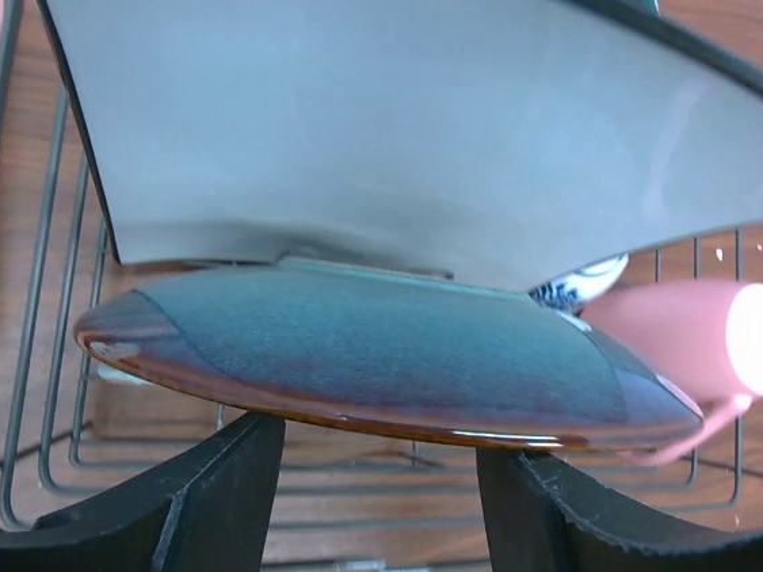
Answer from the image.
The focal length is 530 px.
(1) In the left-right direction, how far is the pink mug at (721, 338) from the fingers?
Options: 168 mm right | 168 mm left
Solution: 168 mm right
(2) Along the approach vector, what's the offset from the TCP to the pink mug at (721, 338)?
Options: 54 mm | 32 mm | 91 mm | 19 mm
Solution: 91 mm
